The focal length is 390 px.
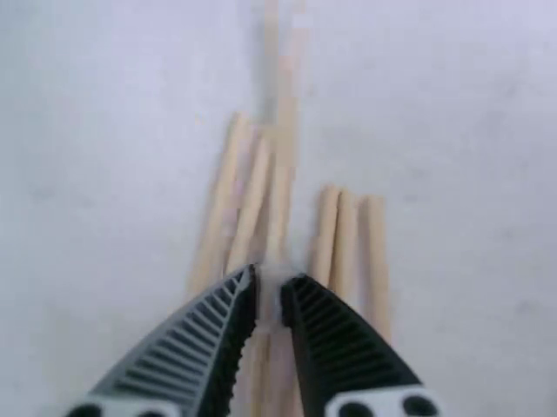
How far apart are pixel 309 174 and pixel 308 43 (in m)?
0.039

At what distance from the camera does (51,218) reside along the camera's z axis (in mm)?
128

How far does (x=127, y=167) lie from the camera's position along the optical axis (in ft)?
0.411

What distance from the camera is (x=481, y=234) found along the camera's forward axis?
0.122 m

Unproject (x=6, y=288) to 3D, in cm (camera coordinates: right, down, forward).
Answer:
(-9.0, 2.7, 13.0)

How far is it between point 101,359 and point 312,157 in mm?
96

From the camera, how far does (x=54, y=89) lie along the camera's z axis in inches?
4.90

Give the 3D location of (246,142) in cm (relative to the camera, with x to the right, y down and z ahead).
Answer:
(-1.0, -2.1, 12.3)

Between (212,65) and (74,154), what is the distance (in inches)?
2.06

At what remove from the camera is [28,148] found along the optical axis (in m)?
0.126

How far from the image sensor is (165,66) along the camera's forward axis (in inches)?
4.82

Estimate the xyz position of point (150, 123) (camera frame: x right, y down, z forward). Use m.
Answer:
(-0.040, -0.027, 0.124)

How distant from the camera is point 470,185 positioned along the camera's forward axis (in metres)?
0.121

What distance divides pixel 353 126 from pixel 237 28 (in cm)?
4.7

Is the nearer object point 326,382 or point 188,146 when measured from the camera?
point 326,382

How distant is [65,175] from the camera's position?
12.6 centimetres

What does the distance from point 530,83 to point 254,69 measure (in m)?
0.083

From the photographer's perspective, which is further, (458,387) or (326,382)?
(458,387)

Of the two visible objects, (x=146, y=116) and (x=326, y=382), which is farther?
(x=146, y=116)

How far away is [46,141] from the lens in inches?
4.96

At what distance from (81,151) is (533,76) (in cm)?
14.1
